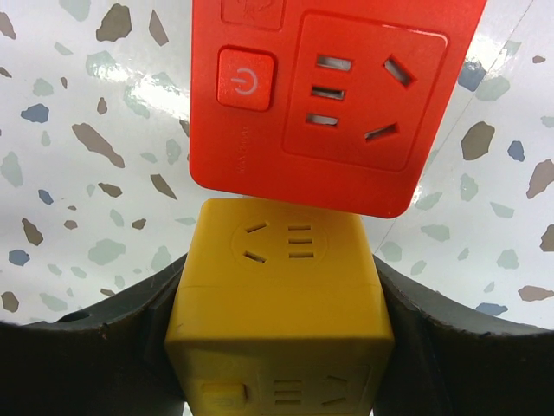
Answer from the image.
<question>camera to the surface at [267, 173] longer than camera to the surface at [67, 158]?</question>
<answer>No</answer>
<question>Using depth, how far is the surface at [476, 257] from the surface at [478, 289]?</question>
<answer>Approximately 0.024 meters.</answer>
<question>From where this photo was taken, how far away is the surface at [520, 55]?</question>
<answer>Looks like 0.145 meters.</answer>
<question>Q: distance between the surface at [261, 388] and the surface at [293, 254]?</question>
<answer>Roughly 0.039 meters in a straight line.</answer>
